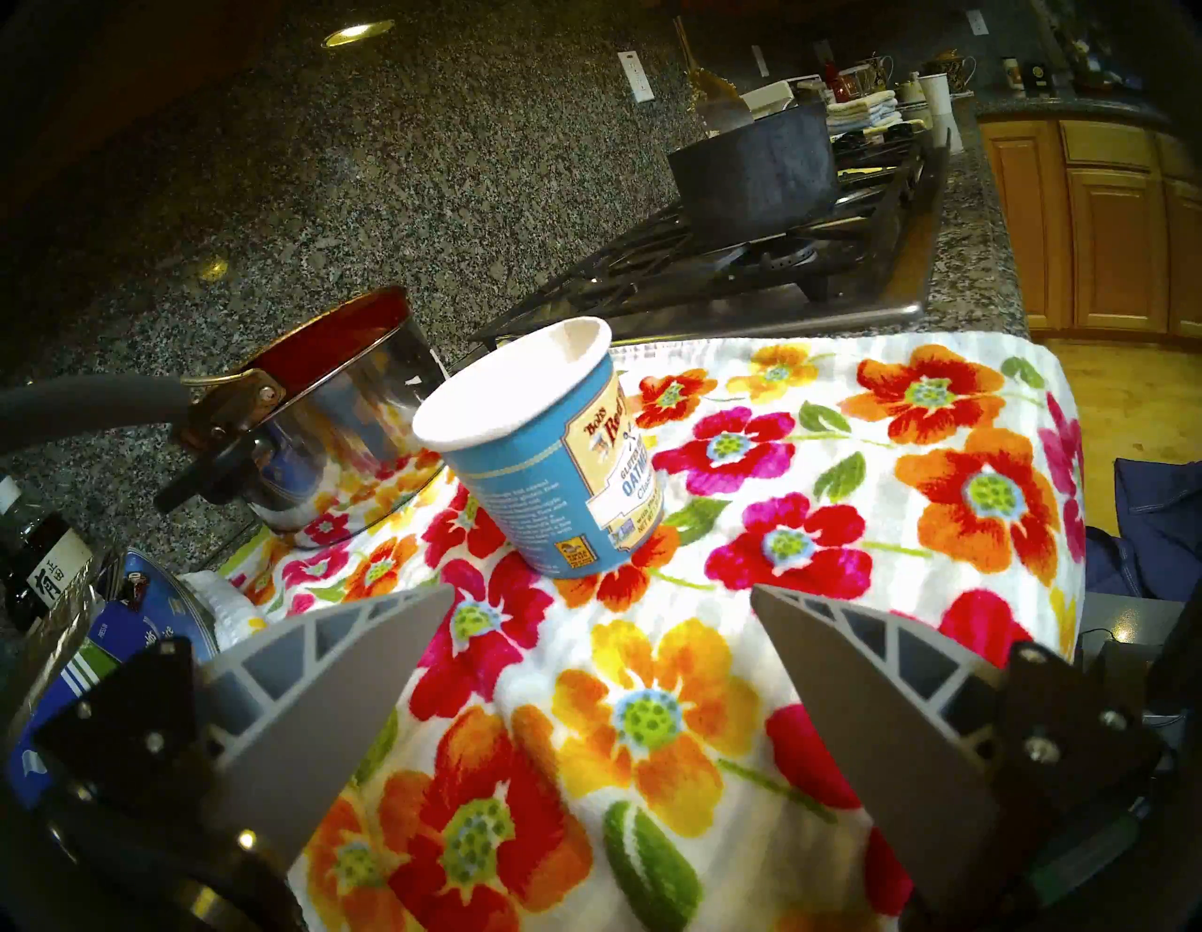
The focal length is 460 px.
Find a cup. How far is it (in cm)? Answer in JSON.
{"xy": [532, 425], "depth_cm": 14.5}
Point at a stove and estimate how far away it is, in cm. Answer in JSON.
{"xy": [853, 270], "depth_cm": 27.6}
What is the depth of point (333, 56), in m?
0.46
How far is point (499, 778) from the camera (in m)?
0.13
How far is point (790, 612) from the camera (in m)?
0.10
